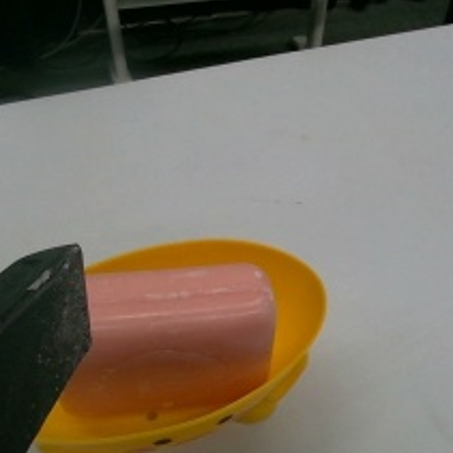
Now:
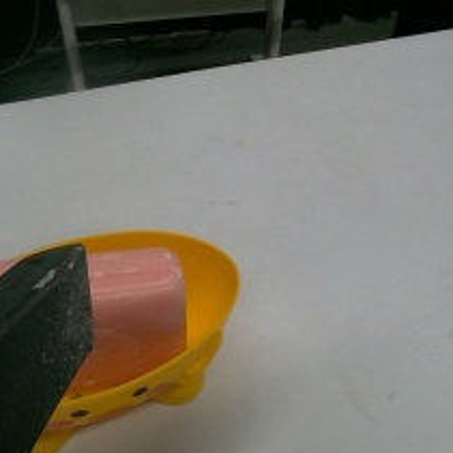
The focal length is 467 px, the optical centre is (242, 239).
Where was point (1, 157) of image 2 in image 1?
[60, 151]
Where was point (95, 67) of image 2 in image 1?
[136, 50]
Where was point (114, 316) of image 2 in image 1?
[201, 340]
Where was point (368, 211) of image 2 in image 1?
[444, 214]
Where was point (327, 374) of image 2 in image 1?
[409, 396]
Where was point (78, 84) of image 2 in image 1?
[121, 70]
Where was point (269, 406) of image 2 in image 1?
[348, 429]
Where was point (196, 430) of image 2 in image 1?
[272, 452]
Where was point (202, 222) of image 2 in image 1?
[269, 223]
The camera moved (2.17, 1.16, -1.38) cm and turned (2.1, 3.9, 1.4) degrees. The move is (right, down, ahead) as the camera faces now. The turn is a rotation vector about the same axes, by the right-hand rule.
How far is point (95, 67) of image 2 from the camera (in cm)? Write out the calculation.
Match in image 1: (136, 50)
Lens distortion: small
With the camera's turn undone = (136, 50) rotated by (-2.1, -3.9, -1.4) degrees = (99, 69)
Parallax in x = 99 - 95 = 4 px, too small to triangulate
Depth: about 160.8 cm
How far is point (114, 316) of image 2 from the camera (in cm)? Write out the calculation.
Match in image 1: (201, 340)
Lens distortion: small
With the camera's turn undone = (201, 340) rotated by (-2.1, -3.9, -1.4) degrees = (171, 360)
Parallax in x = 171 - 114 = 57 px
Pixels from centre = 171 - 242 = -71 px
Depth = (focal length * move right - pixels from centre * move ahead) / parallax = (467 * 2.17 - (-71) * (-1.38)) / 57 = (1013.39 - 97.98) / 57 = 915.41 / 57 = 16.1 cm
